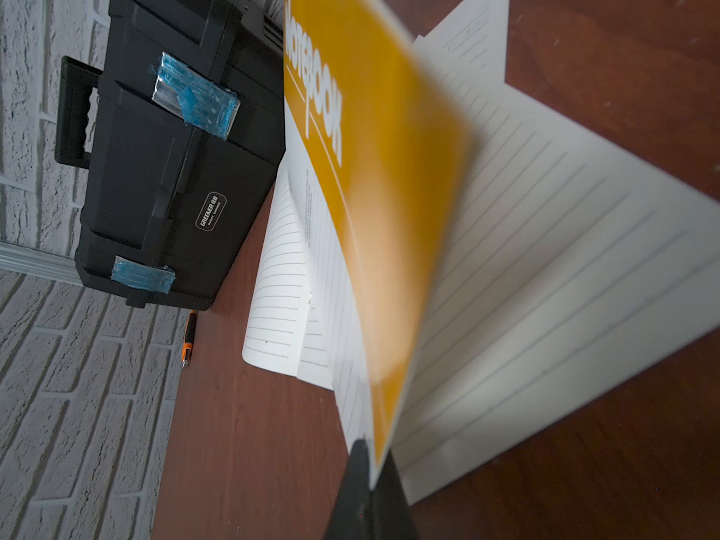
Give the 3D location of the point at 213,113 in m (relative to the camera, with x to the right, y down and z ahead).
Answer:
(-0.151, -0.152, 0.324)

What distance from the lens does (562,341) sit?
84 mm

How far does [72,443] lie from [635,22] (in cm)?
75.2

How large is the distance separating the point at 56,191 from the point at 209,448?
2.030 feet

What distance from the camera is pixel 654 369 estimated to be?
0.221 feet

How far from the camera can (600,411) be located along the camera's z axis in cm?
7.3

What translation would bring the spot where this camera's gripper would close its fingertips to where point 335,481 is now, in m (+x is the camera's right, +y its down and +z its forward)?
(-0.015, 0.044, 0.053)

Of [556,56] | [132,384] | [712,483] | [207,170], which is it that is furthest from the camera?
[132,384]

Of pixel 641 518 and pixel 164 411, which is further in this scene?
pixel 164 411

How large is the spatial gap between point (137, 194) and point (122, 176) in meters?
0.02

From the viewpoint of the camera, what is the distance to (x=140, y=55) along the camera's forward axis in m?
0.29

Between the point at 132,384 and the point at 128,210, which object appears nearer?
the point at 128,210

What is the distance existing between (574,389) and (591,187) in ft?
0.18

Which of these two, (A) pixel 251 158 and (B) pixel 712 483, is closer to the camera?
(B) pixel 712 483

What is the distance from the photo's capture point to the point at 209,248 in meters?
0.46

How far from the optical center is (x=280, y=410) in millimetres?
218

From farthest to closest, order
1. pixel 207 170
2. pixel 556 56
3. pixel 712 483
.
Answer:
1. pixel 207 170
2. pixel 556 56
3. pixel 712 483

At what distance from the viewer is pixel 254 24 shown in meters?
0.31

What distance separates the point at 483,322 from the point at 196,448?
39.9cm

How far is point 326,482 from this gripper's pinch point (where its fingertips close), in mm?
79

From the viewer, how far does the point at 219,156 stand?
0.37m

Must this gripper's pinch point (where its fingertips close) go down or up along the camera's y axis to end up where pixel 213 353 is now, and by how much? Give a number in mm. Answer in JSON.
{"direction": "down", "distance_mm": 60}

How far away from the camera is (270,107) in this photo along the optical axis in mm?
342

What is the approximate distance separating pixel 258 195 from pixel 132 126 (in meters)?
0.14

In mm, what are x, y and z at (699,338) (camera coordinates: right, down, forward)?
(75, 14, 63)

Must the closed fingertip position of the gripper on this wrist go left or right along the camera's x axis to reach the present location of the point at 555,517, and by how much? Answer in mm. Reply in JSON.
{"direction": "right", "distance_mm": 47}

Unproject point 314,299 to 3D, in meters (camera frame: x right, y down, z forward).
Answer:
(-0.030, 0.019, 0.207)
